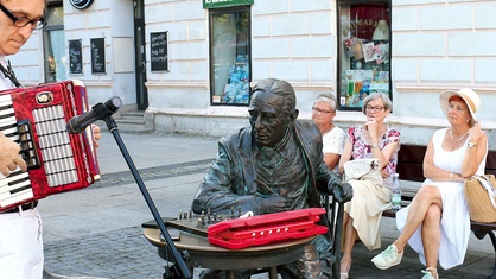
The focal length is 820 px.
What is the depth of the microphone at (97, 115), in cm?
257.8
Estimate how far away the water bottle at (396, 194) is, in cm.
668.8
